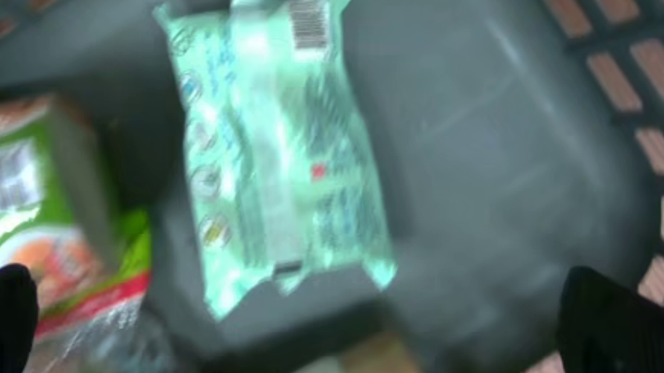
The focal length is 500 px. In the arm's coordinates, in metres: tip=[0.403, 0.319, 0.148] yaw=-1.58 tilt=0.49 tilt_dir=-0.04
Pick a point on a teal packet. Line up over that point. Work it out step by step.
Teal packet: pixel (290, 219)
Spot straight below the gripper: (283, 218)
Offset right in the image: about 0.003 m
Offset up in the image: about 0.000 m
Image right, in the arm's axes = (cos(yaw), sin(yaw)) = (cos(-1.58), sin(-1.58)) = (-0.009, -1.000)
Image up, in the arm's axes = (-sin(yaw), cos(yaw)) = (1.000, -0.009)
Move = offset right * image right + offset up * image up = 0.003 * (-0.009, -1.000) + 0.000 * (1.000, -0.009) = (0.000, -0.003) m
Target = tip + move = (0.403, 0.319) + (0.000, -0.003) = (0.403, 0.316) m
Length of the move = sqrt(0.000^2 + (-0.003)^2) = 0.003 m
Lined up before moving (within 0.02 m)? 0.003 < 0.02, so yes
